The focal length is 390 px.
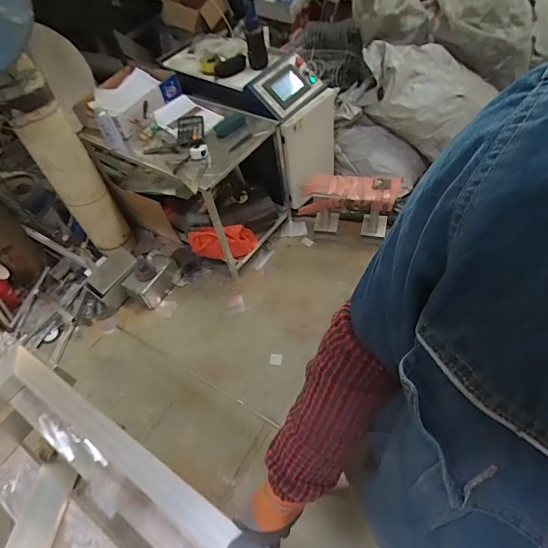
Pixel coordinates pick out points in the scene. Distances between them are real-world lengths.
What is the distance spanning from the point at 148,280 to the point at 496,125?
1779mm

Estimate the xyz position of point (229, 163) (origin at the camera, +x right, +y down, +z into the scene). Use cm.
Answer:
(-17.8, -44.2, 158.3)

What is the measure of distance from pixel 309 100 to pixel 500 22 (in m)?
0.954

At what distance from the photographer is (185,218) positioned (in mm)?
2001

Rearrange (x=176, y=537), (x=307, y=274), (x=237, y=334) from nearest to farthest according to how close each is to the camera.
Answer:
(x=176, y=537) → (x=237, y=334) → (x=307, y=274)

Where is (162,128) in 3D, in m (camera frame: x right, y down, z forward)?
(-0.489, -0.634, 1.726)

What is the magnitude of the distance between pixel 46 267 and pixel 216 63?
1.283m

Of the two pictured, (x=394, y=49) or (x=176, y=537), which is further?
(x=394, y=49)

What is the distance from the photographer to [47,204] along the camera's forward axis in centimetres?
200.2

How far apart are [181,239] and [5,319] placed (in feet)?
3.020

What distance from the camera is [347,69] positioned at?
2352 mm

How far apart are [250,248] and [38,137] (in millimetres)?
963

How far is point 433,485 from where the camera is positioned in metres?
0.268

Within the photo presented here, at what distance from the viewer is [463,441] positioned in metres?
0.230

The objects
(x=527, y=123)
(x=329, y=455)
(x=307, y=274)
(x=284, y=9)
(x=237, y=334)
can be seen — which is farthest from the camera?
(x=284, y=9)

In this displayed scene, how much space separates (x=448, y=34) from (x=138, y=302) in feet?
6.629

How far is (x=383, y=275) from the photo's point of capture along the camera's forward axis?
319 mm

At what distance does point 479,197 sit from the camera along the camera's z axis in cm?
19.6

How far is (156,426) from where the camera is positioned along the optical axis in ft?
5.093

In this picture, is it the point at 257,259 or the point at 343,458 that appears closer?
the point at 343,458

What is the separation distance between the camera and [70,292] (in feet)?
6.275

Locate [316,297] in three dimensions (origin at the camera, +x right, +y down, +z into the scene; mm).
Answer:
(200, 112, 1854)

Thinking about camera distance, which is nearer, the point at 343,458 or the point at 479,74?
the point at 343,458
